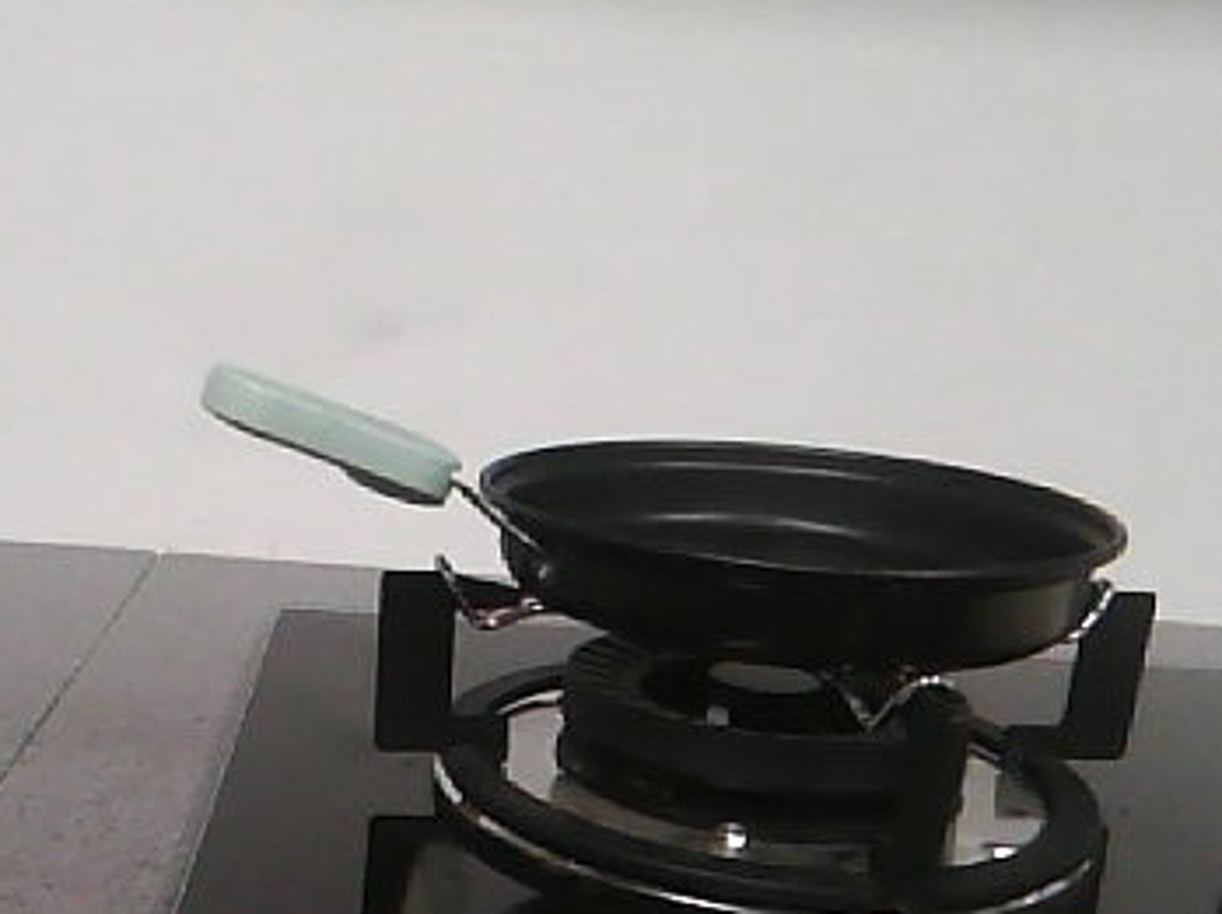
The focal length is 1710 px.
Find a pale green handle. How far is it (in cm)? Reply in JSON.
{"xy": [393, 460], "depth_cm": 41.6}
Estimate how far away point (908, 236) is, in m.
0.701
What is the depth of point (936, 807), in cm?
41.1
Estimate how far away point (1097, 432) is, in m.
0.726
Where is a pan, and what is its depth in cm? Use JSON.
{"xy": [831, 530], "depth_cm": 51.3}
